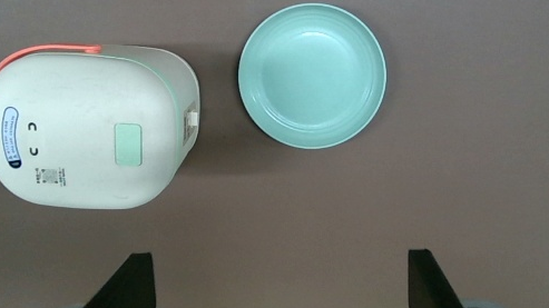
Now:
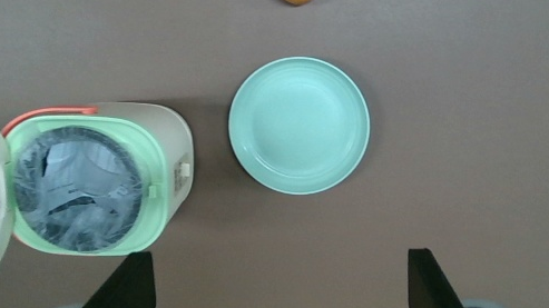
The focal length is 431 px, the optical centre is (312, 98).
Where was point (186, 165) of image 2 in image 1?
[194, 113]
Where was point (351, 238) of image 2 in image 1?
[359, 195]
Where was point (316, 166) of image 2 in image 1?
[328, 120]
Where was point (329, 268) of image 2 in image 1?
[335, 224]
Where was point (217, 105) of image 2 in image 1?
[226, 53]
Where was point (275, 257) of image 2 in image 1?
[281, 212]
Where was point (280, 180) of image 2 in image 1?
[289, 133]
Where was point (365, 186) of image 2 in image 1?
[377, 142]
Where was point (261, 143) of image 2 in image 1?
[271, 95]
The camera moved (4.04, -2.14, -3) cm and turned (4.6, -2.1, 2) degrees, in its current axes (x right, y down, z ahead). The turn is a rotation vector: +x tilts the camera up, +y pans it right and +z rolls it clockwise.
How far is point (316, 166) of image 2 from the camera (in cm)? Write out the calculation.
In image 1: (328, 120)
Lens distortion: small
With the camera's turn undone = (328, 120) rotated by (-4.6, 2.1, -2) degrees = (345, 154)
Parallax in x = 345 − 316 = 29 px
Pixels from centre = 345 − 312 = 33 px
Depth = (focal length × move right − pixels from centre × move ahead) ÷ parallax = (431 × 4.04 − 33 × (-3)) ÷ 29 = (1741.24 − (-99)) ÷ 29 = 1840.24 ÷ 29 = 63.5 cm
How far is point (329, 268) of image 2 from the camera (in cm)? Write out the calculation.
In image 1: (335, 224)
Lens distortion: small
With the camera's turn undone = (335, 224) rotated by (-4.6, 2.1, -2) degrees = (357, 262)
Parallax in x = 357 − 329 = 28 px
Pixels from centre = 357 − 312 = 45 px
Depth = (focal length × move right − pixels from centre × move ahead) ÷ parallax = (431 × 4.04 − 45 × (-3)) ÷ 28 = (1741.24 − (-135)) ÷ 28 = 1876.24 ÷ 28 = 67.0 cm
